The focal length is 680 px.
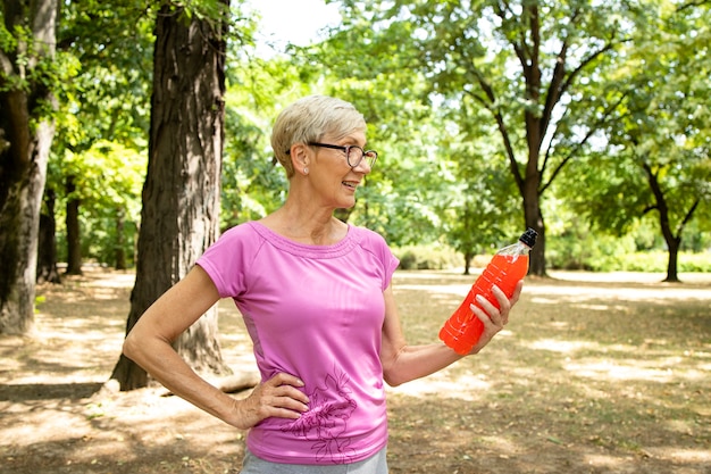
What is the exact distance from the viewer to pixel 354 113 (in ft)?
6.91

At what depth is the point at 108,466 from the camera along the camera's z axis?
4.80 meters

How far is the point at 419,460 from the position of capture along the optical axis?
513cm

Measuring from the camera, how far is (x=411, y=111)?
24094 millimetres

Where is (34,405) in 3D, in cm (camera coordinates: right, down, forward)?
(-296, 155, 630)

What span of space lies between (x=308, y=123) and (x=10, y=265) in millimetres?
9219

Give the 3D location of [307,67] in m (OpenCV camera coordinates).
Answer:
(-0.52, -1.84, 7.40)

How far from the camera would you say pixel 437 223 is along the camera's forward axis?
33.4 meters

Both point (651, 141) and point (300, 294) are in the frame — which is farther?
point (651, 141)

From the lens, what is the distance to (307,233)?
6.90 feet

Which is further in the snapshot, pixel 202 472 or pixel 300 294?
pixel 202 472

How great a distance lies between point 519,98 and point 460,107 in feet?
12.5

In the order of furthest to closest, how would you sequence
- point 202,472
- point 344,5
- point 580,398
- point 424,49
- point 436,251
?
1. point 436,251
2. point 424,49
3. point 344,5
4. point 580,398
5. point 202,472

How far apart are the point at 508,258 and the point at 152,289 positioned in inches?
196

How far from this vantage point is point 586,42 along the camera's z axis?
2433cm

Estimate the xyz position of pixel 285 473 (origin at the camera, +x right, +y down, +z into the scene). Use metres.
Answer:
(-0.20, 0.67, 1.94)

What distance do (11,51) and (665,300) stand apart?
1596 cm

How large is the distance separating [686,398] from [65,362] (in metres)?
7.31

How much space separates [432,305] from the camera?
54.8 ft

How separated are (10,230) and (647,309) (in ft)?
42.6

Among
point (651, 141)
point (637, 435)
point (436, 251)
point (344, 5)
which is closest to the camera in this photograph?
point (637, 435)

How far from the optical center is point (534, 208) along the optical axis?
26500mm
